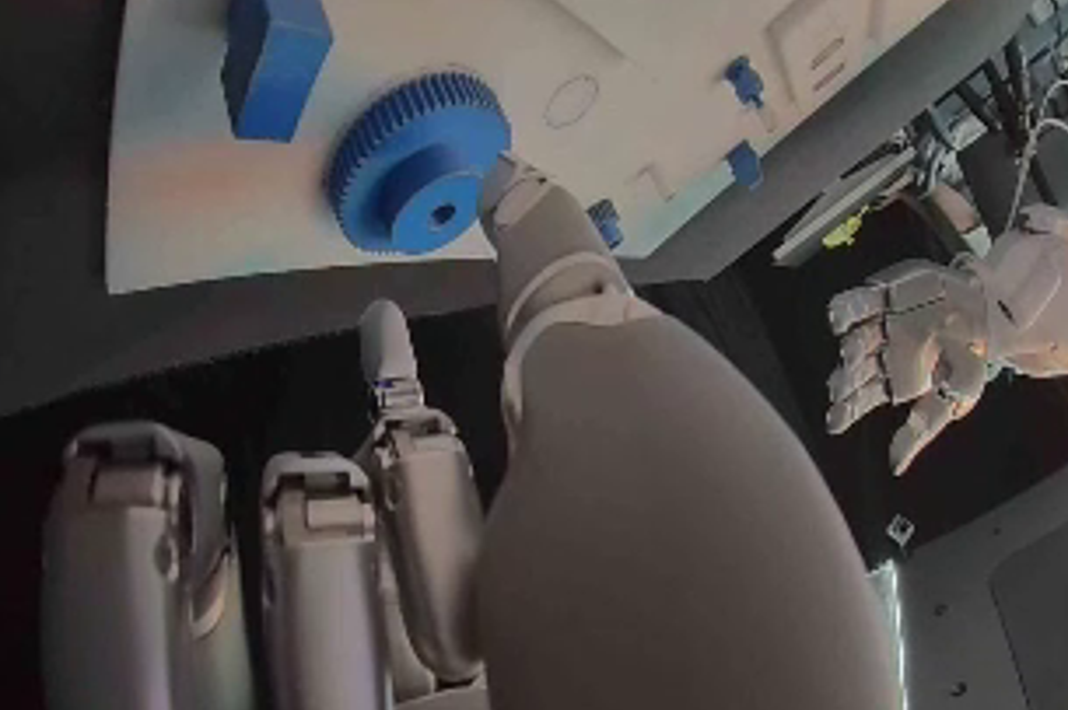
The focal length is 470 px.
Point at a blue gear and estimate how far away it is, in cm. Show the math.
Location: (411, 173)
Endpoints: (373, 249), (460, 74)
Size in the image = sqrt((460 - 373)^2 + (249 - 74)^2) = 195 px
Real size: about 5.5 cm
Distance from the camera = focal length * real size / size in the image = 470 * 5.5 / 195 = 13.3 cm
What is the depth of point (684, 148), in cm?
25.5
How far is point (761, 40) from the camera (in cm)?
18.5
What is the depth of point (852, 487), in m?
2.120
